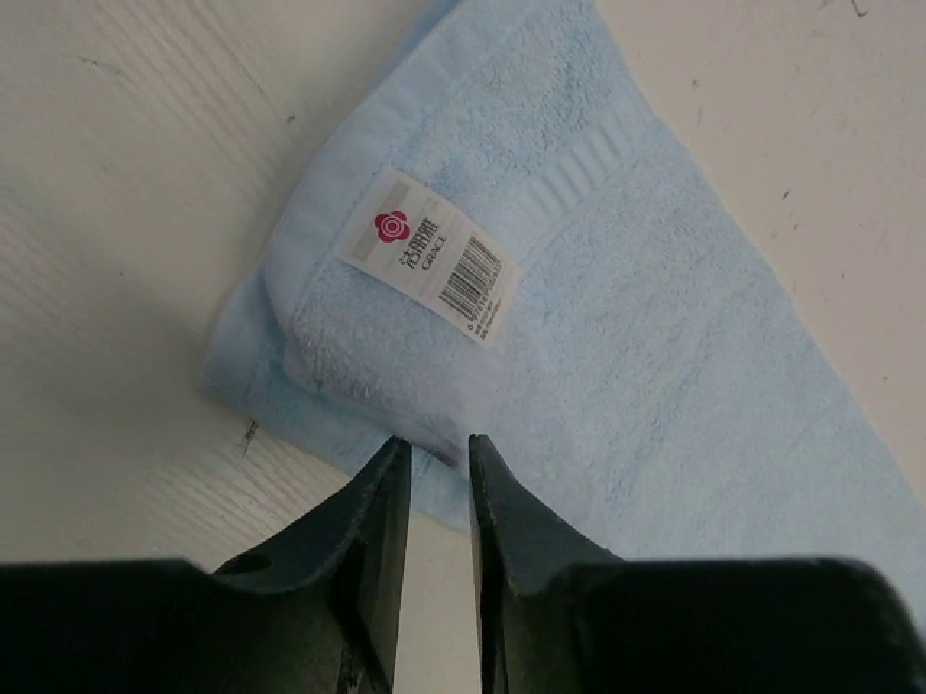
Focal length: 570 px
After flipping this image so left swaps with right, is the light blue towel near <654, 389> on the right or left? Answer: left
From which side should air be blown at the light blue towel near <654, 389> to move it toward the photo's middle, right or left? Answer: right
